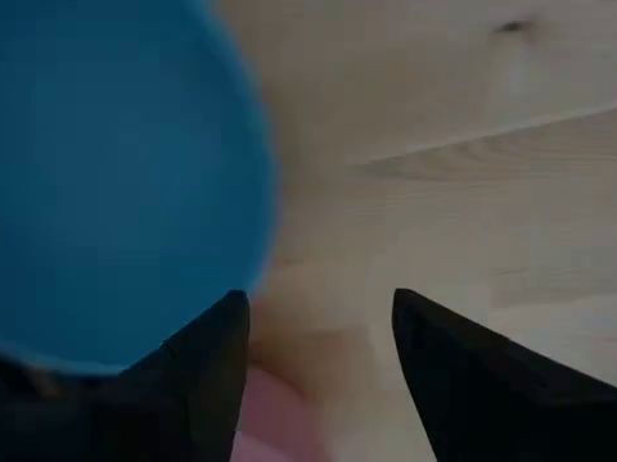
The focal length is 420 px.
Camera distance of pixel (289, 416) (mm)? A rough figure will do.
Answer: ~200 mm
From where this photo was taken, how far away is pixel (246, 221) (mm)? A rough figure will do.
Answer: ~175 mm
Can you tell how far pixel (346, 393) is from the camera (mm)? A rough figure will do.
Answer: ~238 mm
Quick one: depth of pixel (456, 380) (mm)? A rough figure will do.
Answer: ~75 mm
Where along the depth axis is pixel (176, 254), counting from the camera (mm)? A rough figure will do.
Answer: ~187 mm
